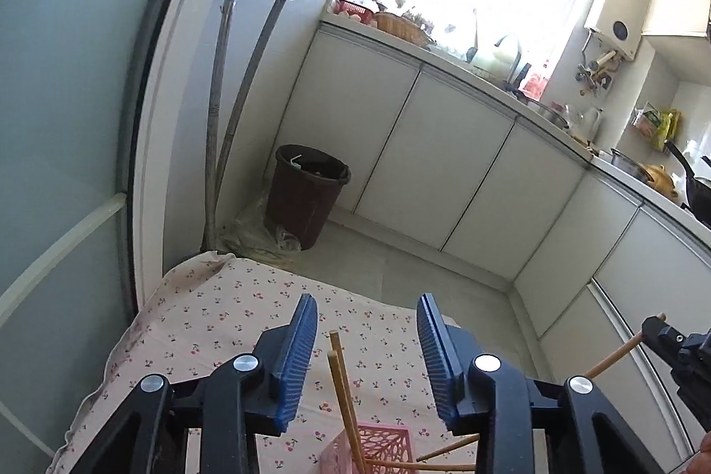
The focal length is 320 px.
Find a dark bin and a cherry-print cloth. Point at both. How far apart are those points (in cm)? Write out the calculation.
Dark bin: pixel (307, 182), depth ≈ 94.2 cm
Cherry-print cloth: pixel (209, 311), depth ≈ 43.0 cm
Difference in the image plane ≈ 26.3 cm
Depth difference = 94.2 - 43.0 = 51.2 cm
Total distance = √(difference in the image plane² + depth difference²) = √(26.3² + 51.2²) = 57.6 cm
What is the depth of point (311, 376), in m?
0.408
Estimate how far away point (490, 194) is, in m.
1.207
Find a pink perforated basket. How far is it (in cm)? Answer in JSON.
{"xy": [384, 442], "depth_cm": 28.8}
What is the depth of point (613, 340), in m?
0.702
